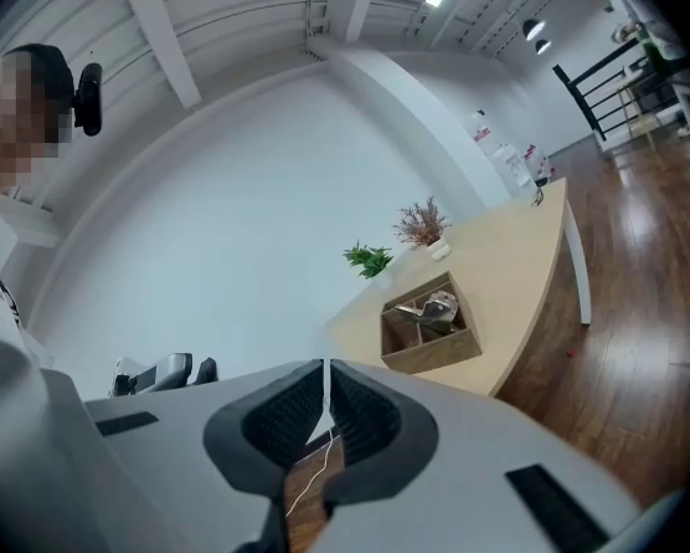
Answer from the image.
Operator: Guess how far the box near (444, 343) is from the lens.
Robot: About 31.3 cm
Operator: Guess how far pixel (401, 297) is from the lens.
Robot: About 48.3 cm
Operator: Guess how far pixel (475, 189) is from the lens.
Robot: About 122.9 cm
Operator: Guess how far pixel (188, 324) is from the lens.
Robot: About 94.0 cm
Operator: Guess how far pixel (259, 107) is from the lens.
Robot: About 108.8 cm
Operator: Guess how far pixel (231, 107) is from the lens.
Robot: About 102.7 cm
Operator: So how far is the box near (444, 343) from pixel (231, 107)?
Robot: About 198.6 cm
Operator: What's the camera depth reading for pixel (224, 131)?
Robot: About 101.6 cm
